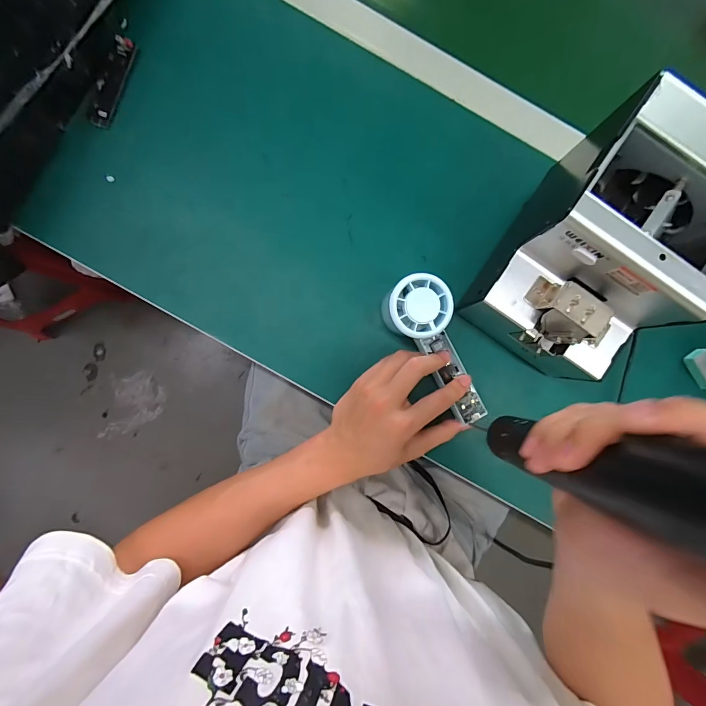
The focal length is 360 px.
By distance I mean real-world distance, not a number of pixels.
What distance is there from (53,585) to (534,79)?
0.88 meters

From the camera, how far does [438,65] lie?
0.39 m

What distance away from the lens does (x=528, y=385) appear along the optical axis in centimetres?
37.9

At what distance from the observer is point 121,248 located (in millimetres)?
366

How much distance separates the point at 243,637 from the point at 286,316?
10.51 inches

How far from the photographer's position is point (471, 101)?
39.6cm

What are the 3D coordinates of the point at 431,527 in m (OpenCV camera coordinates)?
(0.102, 0.228, 0.476)

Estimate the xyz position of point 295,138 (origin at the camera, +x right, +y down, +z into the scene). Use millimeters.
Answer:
(-59, -219, 373)

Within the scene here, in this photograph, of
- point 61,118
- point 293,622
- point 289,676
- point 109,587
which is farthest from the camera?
point 61,118

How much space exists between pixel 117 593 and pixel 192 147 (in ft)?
1.31

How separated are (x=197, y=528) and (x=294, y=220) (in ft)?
1.02

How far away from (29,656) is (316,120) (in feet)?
1.53

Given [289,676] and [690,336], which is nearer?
[289,676]

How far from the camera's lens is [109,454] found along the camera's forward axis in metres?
1.07

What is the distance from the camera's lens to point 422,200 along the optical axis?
386 millimetres

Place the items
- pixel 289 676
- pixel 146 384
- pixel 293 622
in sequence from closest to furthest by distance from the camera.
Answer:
pixel 289 676 < pixel 293 622 < pixel 146 384

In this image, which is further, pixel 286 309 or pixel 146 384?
pixel 146 384

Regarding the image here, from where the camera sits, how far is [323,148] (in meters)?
0.38

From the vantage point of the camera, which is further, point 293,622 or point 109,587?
point 109,587

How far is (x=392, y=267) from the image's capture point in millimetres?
383

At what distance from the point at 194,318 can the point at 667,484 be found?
14.44 inches

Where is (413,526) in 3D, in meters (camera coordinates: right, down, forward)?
(0.077, 0.220, 0.463)

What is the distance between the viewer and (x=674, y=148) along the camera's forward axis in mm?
251
